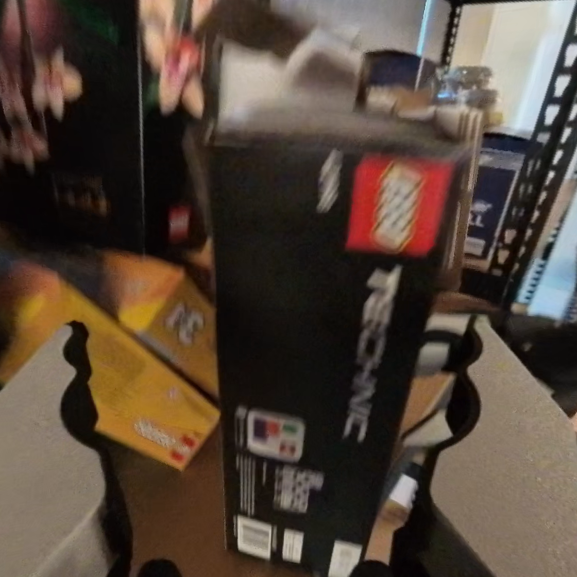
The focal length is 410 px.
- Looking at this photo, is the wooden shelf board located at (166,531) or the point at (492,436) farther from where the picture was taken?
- The farther one is the wooden shelf board located at (166,531).
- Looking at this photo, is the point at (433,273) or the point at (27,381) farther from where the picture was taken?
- The farther one is the point at (433,273).
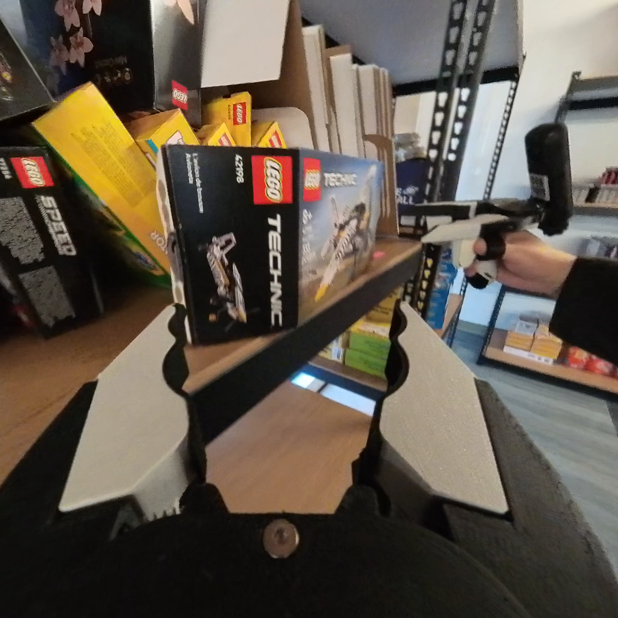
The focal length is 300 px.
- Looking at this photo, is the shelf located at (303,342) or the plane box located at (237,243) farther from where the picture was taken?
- The farther one is the shelf.
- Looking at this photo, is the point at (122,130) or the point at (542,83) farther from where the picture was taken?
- The farther one is the point at (542,83).
